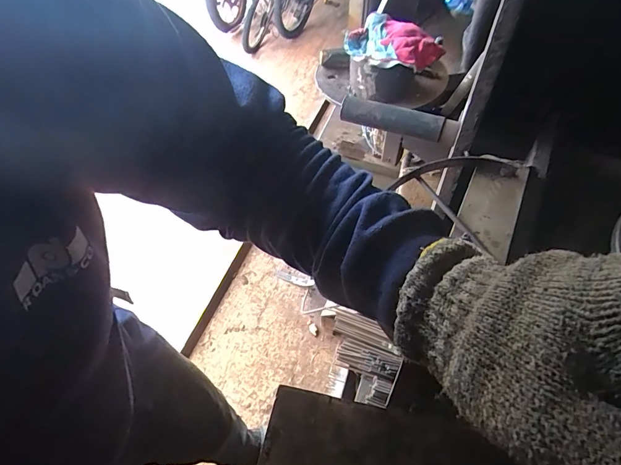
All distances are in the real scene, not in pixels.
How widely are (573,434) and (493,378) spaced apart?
0.028 metres

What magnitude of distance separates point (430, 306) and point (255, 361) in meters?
1.183

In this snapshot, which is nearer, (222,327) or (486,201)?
(486,201)

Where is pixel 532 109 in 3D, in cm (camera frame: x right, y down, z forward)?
(33.4, -18.5, 56.6)

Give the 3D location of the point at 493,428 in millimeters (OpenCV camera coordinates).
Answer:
(66, 71, 136)

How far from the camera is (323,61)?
2.361 ft

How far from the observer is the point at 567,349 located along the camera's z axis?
0.123 m

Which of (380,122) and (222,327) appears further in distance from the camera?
(222,327)

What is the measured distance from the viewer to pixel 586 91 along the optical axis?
19.36 inches

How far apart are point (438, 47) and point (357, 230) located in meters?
0.525

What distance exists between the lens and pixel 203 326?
135.1 cm

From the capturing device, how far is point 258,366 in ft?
4.112

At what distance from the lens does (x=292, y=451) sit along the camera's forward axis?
205 millimetres

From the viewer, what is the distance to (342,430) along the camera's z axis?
21.0 cm

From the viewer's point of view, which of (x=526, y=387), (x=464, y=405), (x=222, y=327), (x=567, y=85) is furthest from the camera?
(x=222, y=327)

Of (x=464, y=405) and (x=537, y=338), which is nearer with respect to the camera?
(x=537, y=338)

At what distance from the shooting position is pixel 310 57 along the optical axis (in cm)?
249.4

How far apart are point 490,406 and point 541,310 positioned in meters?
0.040

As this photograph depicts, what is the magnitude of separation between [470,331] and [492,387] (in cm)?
2.1

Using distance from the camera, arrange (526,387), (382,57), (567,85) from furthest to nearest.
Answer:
(382,57) → (567,85) → (526,387)

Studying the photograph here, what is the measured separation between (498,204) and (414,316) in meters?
0.228

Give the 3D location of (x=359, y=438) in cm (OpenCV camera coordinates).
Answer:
(2.7, 11.3, 20.7)

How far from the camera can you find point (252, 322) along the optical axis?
1344mm
